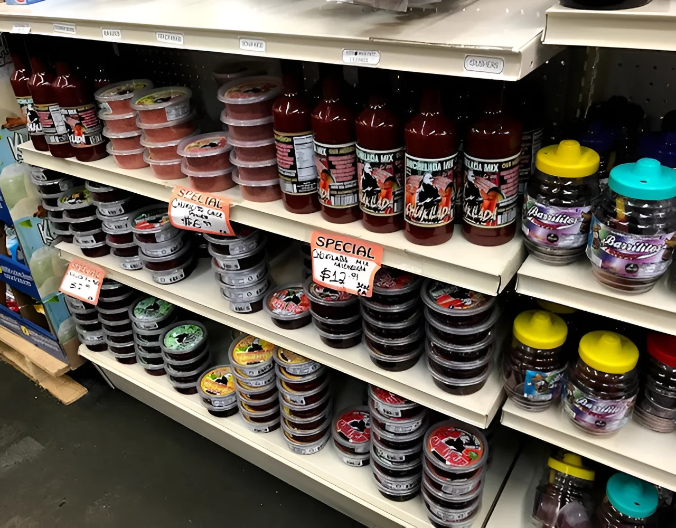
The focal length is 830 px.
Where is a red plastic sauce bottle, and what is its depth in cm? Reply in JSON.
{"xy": [429, 173], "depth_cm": 130.4}
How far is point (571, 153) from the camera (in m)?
1.275
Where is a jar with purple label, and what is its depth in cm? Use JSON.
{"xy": [560, 203], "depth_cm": 130.6}
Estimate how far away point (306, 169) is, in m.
1.456
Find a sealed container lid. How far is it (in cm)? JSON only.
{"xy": [454, 299], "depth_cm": 146.7}
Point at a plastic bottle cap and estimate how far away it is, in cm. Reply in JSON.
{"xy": [567, 159], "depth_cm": 127.5}
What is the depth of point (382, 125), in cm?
132.3
